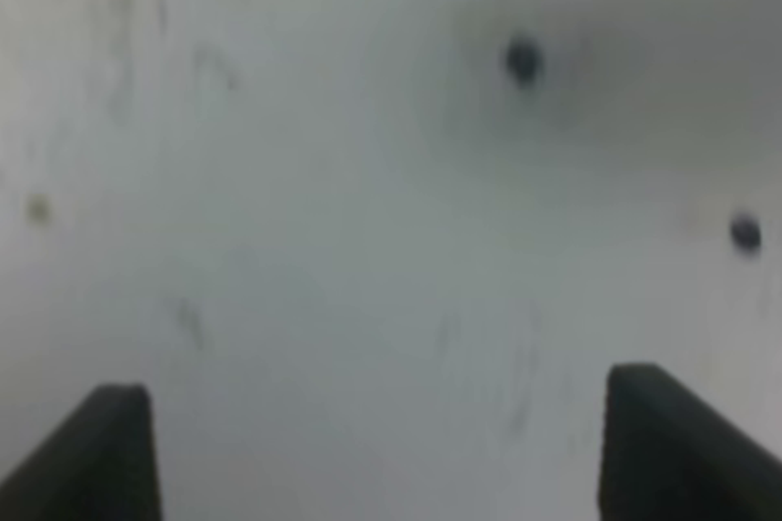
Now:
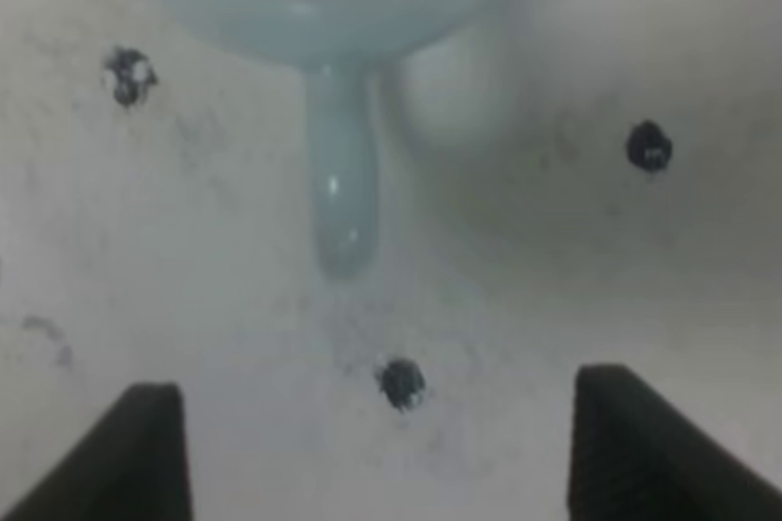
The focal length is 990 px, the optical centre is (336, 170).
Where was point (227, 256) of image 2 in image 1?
out of view
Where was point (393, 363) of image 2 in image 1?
[518, 44]
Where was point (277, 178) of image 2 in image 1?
out of view
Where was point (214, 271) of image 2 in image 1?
out of view
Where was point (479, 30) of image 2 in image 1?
out of view
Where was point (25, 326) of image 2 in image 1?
[192, 58]
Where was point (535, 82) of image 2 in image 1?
out of view
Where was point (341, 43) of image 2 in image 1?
out of view
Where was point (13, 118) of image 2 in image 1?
out of view
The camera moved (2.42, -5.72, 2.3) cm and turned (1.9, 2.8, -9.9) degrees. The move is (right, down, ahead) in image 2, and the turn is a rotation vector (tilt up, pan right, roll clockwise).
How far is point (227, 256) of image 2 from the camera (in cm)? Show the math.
Same point in image 1: out of view, so can't triangulate
Depth ≈ 20.7 cm
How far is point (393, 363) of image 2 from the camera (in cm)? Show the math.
Same point in image 1: (518, 44)
Lens distortion: small
With the camera's turn undone = (518, 44) rotated by (-1.9, -2.8, 9.9) degrees = (484, 107)
Disparity in y = 107 − 363 = -256 px
Pixels from centre = 107 − 170 = -63 px
Depth = (focal length × move down − pixels from centre × move ahead) / disparity = (990 × (-5.72) − (-63) × 2.3) / (-256) = (-5662.8 − (-144.9)) / (-256) = -5517.9 / (-256) = 21.6 cm
